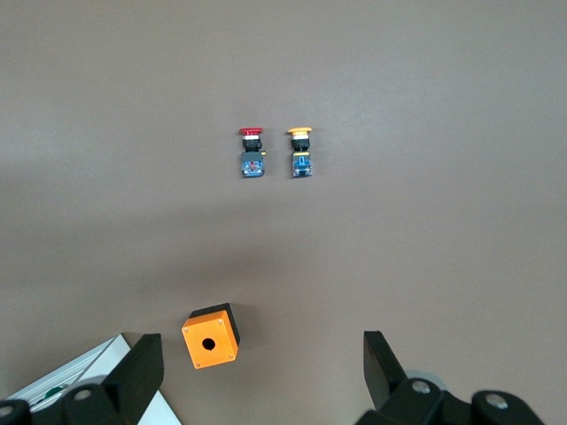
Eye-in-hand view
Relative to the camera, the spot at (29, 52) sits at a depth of 55.3 centimeters.
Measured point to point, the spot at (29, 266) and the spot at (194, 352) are 34.1 centimeters apart.
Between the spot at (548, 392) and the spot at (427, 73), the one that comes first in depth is the spot at (427, 73).
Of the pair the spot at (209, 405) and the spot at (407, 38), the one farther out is the spot at (209, 405).
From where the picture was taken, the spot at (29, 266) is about 61.3 centimeters away.
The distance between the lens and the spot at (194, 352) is 57.1 centimeters.
